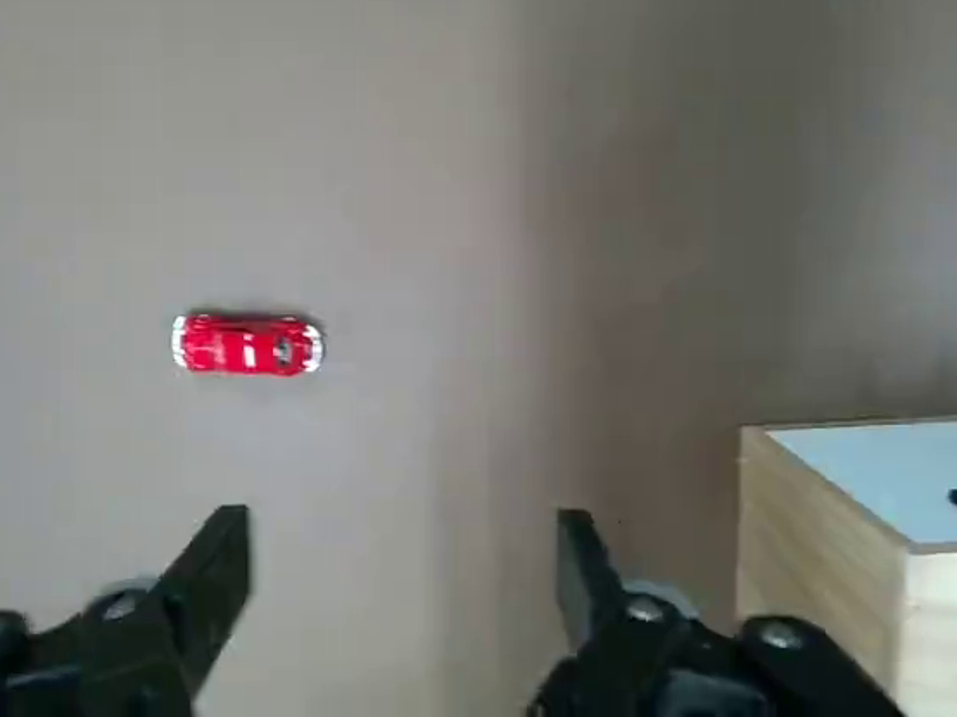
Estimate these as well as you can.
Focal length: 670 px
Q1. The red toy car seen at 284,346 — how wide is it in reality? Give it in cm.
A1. Maybe 4.4 cm.

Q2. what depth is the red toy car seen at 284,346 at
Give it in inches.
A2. Approximately 21.1 in.

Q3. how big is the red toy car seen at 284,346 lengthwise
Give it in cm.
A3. It measures roughly 12.3 cm.

